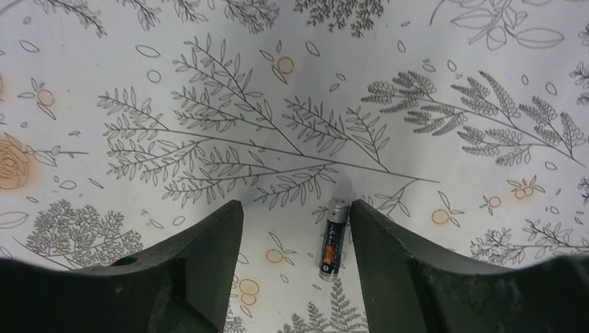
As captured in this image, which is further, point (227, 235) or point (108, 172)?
point (108, 172)

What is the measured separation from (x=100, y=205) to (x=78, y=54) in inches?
2.94

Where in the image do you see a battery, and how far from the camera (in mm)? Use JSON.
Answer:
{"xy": [333, 239], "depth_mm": 155}

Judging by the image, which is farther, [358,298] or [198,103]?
[358,298]

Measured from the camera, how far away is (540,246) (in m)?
0.155

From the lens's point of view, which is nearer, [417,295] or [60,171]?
[417,295]

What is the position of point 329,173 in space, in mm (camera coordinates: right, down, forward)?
(16, 2, 149)

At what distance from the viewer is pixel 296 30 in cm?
13.4

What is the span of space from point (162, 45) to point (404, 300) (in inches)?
5.56

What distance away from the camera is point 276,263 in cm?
16.1

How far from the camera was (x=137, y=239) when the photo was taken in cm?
16.0

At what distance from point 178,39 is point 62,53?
0.184ft

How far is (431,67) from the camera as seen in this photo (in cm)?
13.6

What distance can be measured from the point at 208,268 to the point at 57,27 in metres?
0.134

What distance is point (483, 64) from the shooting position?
0.135 metres

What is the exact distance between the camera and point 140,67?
0.140m

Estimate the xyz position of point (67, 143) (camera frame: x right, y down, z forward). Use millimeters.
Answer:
(-116, -13, 149)

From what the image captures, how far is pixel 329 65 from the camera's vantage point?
137 millimetres
